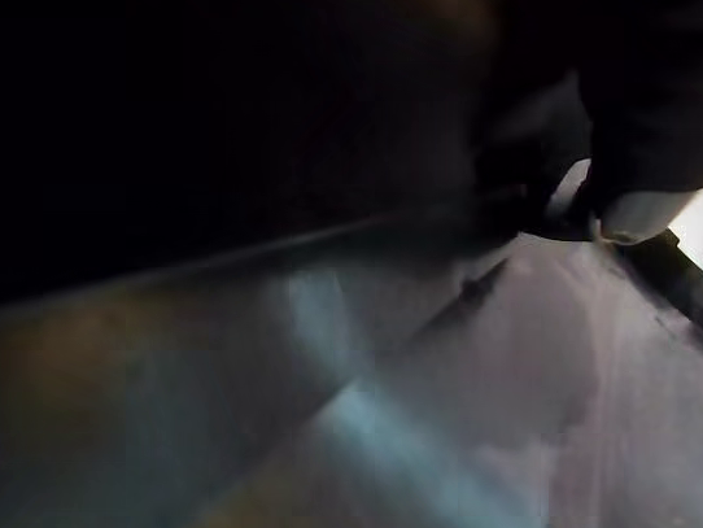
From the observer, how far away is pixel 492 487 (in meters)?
0.061

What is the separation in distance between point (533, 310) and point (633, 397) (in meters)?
0.043

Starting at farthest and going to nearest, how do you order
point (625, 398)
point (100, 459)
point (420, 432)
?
point (625, 398) > point (420, 432) > point (100, 459)

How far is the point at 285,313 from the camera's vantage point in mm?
55

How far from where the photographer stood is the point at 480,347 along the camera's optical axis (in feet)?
0.257

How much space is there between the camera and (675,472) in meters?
0.111

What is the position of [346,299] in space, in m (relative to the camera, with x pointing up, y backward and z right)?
(-0.005, -0.062, -0.001)

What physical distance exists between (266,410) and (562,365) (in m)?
0.070

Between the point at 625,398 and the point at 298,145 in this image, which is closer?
the point at 298,145

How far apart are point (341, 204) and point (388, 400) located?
0.032 m

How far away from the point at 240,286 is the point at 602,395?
0.087 meters

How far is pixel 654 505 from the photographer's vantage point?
0.092m

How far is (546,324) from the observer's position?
0.092 meters

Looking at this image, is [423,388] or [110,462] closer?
[110,462]

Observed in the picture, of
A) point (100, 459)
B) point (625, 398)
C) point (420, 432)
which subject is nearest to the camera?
point (100, 459)

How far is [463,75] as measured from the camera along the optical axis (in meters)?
0.059

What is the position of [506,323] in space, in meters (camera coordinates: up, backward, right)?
(-0.013, -0.086, 0.035)

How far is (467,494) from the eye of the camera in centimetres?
6.0

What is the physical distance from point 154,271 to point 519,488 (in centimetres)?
6.3

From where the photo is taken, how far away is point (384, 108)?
0.187 feet

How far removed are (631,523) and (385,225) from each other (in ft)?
0.274

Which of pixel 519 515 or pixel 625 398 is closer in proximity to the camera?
pixel 519 515

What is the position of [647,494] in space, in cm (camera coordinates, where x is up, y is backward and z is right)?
(-5.7, -9.1, 7.3)
